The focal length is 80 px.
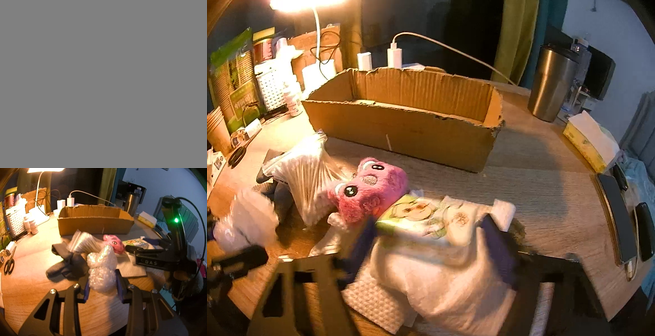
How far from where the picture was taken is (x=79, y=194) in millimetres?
721

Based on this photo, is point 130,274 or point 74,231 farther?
point 74,231

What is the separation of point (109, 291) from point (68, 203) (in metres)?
0.49

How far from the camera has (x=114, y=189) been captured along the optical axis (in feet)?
2.76

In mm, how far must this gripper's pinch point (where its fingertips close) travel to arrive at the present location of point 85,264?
47

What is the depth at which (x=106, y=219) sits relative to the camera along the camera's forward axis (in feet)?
0.73

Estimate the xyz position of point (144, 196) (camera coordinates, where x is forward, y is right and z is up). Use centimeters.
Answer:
(142.7, 105.7, 140.5)

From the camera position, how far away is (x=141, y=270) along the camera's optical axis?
0.615 feet

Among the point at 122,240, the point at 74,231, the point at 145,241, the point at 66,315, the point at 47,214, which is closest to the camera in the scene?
the point at 66,315

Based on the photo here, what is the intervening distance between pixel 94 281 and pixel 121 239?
211 millimetres

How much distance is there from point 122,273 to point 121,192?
173.3cm

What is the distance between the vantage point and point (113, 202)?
1028mm

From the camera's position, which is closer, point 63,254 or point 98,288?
point 98,288

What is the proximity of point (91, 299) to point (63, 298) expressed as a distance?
0.260ft

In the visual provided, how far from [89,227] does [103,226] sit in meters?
0.04

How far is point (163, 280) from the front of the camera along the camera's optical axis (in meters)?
0.18

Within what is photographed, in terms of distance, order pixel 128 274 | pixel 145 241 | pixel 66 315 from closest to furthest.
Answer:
1. pixel 66 315
2. pixel 128 274
3. pixel 145 241

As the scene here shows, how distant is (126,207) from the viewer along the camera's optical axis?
43.4 cm

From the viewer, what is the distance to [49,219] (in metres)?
0.30

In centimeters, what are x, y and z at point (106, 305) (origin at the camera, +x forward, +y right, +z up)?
(12.5, 0.8, -10.2)

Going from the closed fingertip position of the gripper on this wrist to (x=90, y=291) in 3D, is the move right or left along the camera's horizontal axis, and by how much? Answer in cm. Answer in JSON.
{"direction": "left", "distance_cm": 2.4}

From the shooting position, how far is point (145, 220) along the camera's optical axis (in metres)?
0.41

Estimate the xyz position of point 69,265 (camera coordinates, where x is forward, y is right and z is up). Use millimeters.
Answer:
(154, -70, -30)

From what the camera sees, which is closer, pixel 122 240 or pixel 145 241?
pixel 145 241

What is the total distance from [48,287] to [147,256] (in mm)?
200

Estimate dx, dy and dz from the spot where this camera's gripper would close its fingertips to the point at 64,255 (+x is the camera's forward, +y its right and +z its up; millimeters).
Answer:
(4, -70, 27)

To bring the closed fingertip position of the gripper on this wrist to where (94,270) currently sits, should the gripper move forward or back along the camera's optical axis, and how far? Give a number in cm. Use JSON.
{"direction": "back", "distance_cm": 3.0}
